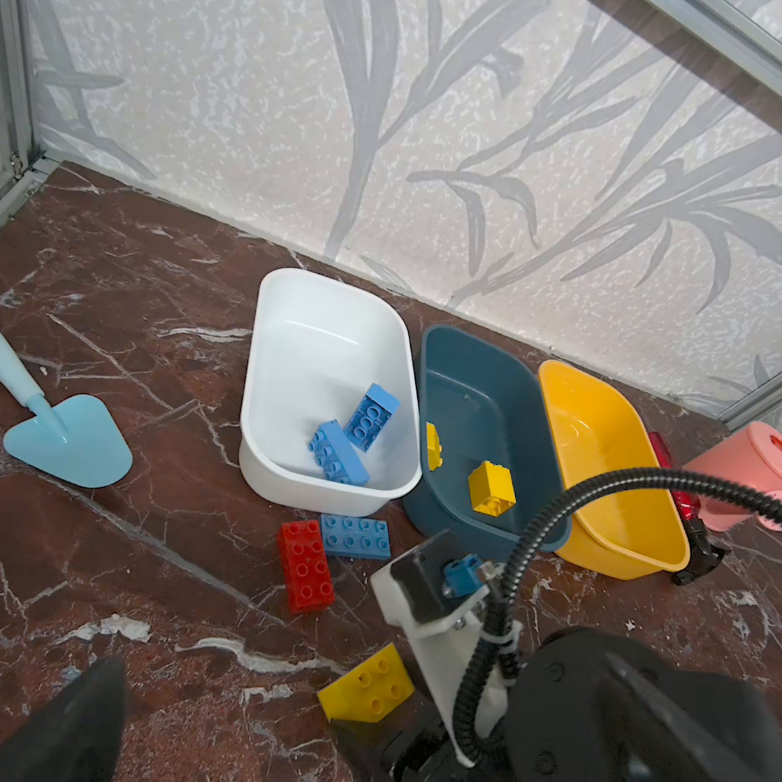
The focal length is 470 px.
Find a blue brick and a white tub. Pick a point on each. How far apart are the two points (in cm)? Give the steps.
Blue brick: at (352, 537), depth ≈ 41.0 cm
White tub: at (328, 336), depth ≈ 55.0 cm
Difference across the image ≈ 18.8 cm
Depth difference = 55.0 - 41.0 = 14.0 cm
Distance = √(difference across the image² + depth difference²) = √(18.8² + 14.0²) = 23.4 cm
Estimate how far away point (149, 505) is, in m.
0.366
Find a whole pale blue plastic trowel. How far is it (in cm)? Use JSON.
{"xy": [73, 444], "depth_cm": 36.5}
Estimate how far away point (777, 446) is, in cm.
60.3
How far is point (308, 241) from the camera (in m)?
0.668
